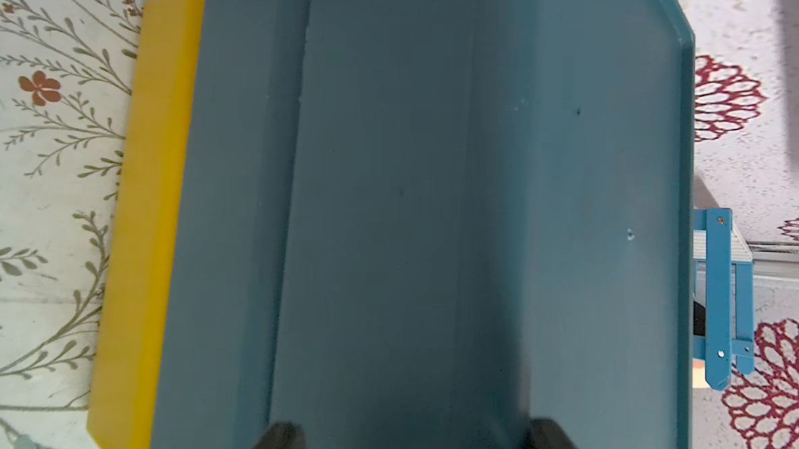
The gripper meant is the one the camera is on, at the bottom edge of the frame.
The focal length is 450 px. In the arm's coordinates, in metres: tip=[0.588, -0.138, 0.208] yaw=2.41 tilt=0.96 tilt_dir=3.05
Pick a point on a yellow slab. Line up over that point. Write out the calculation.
Yellow slab: at (126, 367)
Spot straight below the gripper: (423, 444)
Offset right in the image ~ -0.012 m
Offset up in the image ~ -0.012 m, after correcting for the viewing angle (in raw pixels, the point is above the landing spot)
Image right, in the arm's axes = (cos(yaw), sin(yaw)) = (cos(2.41), sin(2.41)) = (-0.744, 0.668)
Image up, in the arm's axes = (-sin(yaw), cos(yaw)) = (-0.668, -0.744)
Move = offset right * image right + offset up * image up = -0.012 * (-0.744, 0.668) + (-0.012) * (-0.668, -0.744) = (0.017, 0.001) m
Goal = tip + move = (0.588, -0.138) + (0.017, 0.001) = (0.605, -0.137) m
Length of the move = sqrt(0.017**2 + 0.001**2) = 0.017 m
Lined up already (within 0.02 m)? 0.017 < 0.02, so yes
